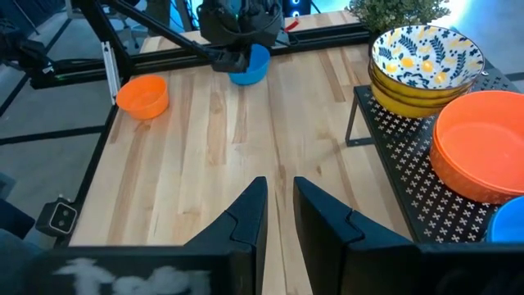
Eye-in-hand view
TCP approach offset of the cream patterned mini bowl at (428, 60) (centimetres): 27.7
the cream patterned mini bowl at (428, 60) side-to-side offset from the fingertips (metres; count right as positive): 0.214
